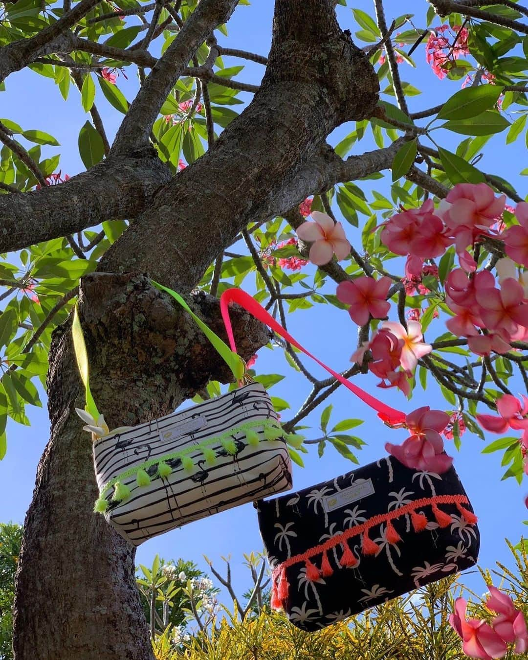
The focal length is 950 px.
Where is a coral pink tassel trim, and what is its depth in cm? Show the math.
Location: (366, 540)
Edges: (274, 580), (465, 497)
Span in pixels = sqrt((465 - 274)**2 + (580 - 497)**2) = 208 px
Real span ~ 22.2 cm
Distance from the camera = focal length * real span / span in pixels = 950 * 22.2 / 208 = 101.4 cm
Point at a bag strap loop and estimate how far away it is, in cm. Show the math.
Location: (281, 330)
Edges: (221, 295), (403, 423)
Span in pixels = sqrt((403 - 221)**2 + (423 - 295)**2) = 223 px
Real span ~ 25.0 cm
Distance from the camera = focal length * real span / span in pixels = 950 * 25.0 / 223 = 106.5 cm
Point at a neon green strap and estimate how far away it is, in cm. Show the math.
Location: (206, 330)
Edges: (76, 357), (226, 344)
Span in pixels = sqrt((226 - 76)**2 + (357 - 344)**2) = 151 px
Real span ~ 16.0 cm
Distance from the camera = focal length * real span / span in pixels = 950 * 16.0 / 151 = 100.7 cm
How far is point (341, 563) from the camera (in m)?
0.990
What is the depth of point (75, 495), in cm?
96.7
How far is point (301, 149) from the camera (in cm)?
128.4
